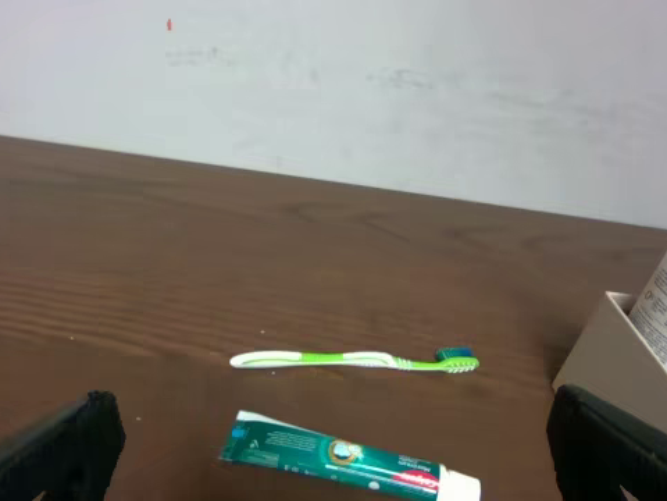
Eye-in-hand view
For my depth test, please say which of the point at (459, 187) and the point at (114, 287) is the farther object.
That would be the point at (459, 187).
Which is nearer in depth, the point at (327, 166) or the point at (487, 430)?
Pretty sure it's the point at (487, 430).
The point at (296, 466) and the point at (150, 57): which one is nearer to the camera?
The point at (296, 466) is closer.
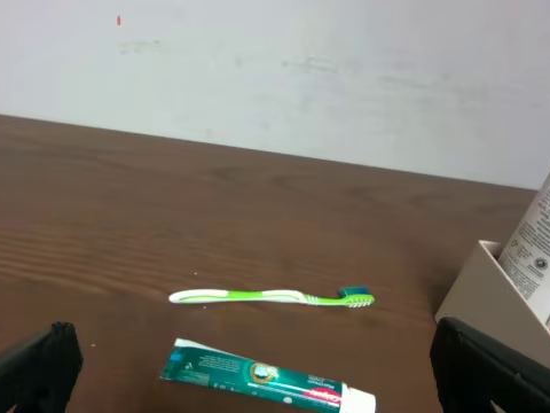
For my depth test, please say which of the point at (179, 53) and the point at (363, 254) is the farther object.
That would be the point at (179, 53).
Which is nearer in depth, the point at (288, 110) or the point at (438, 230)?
Pretty sure it's the point at (438, 230).
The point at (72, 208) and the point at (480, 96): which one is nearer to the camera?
The point at (72, 208) is closer.
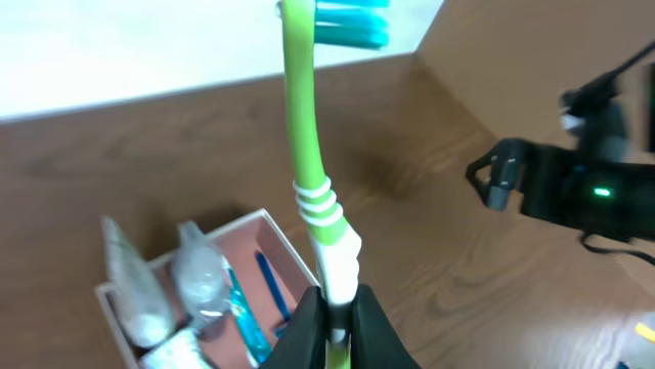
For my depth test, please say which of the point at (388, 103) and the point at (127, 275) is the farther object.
That would be the point at (388, 103).
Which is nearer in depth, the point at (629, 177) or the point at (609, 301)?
Pretty sure it's the point at (629, 177).
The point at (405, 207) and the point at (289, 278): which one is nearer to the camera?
The point at (289, 278) is closer.
